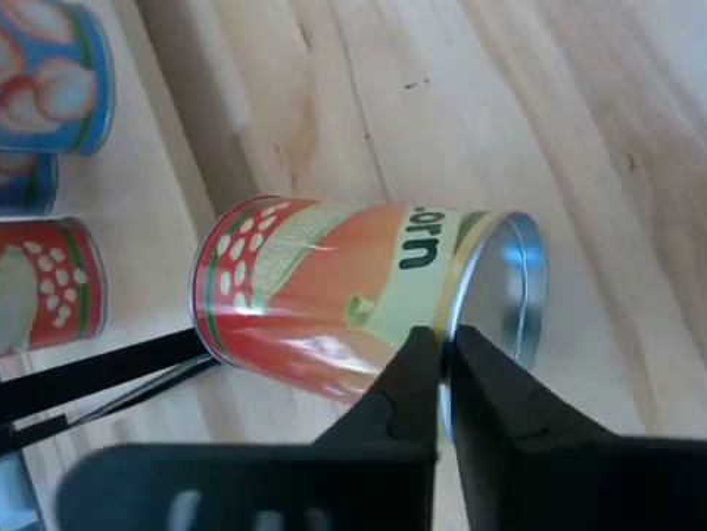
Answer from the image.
Please determine how far apart the spot at (131, 53) and the spot at (704, 99) are. Report lengths in cm. Return JSON. -> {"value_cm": 21.0}
Please determine how far apart the spot at (376, 241) and the spot at (125, 314) are. Report lengths in cm. Return JSON. -> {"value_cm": 17.4}
Please determine how far apart the spot at (258, 275) and the spot at (352, 335) are. Report lengths in cm. Return JSON. -> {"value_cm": 3.6}
Which one is closer up, the spot at (704, 99) or the spot at (131, 53)? Return JSON. -> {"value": "spot at (704, 99)"}
Is the spot at (376, 241) or is the spot at (75, 207) the farther one from the camera? Return JSON. -> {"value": "spot at (75, 207)"}
Estimate the distance from the camera to the spot at (125, 314). Report lengths in cm. Return JSON. -> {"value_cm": 24.4}
